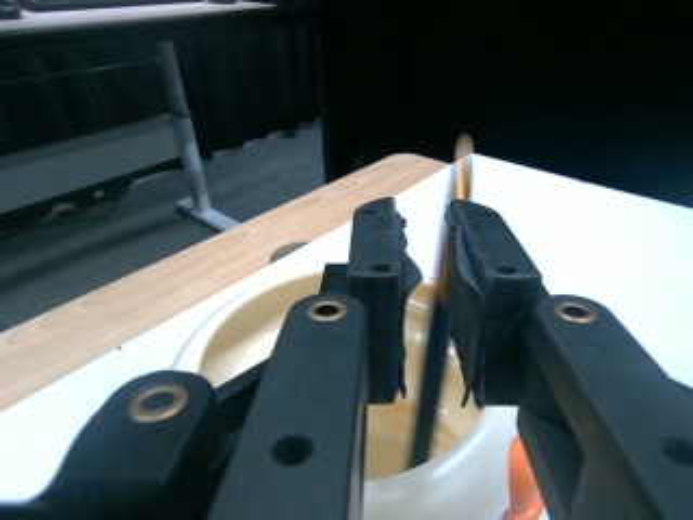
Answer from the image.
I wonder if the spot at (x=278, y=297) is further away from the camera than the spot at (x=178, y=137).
Nope
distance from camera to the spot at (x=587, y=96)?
82.2 centimetres
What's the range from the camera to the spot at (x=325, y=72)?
137.1 centimetres
